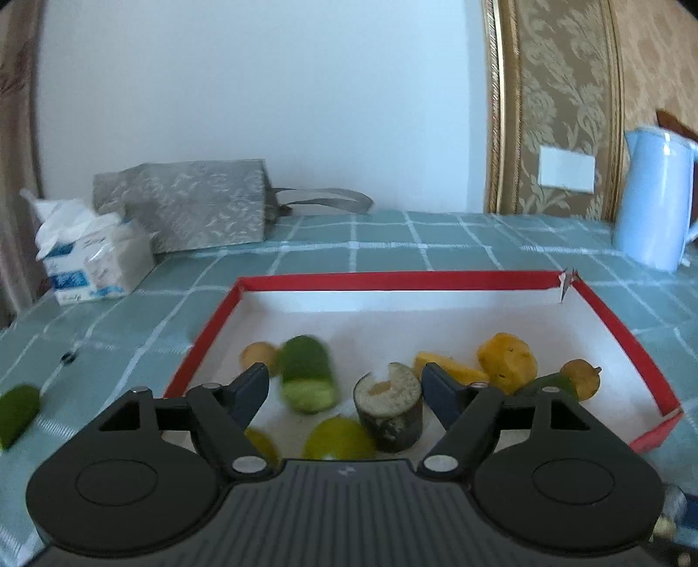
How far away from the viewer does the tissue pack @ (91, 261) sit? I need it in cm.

The depth is 29.4 cm.

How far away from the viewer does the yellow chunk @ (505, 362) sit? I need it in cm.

The depth is 18.6 cm.

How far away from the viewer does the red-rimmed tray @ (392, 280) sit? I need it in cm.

The depth is 27.8 cm.

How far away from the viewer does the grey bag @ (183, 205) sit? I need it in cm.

The depth is 40.9 cm.

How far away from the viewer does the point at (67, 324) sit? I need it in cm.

The depth is 27.2 cm.

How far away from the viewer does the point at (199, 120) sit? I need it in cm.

The depth is 62.8 cm.

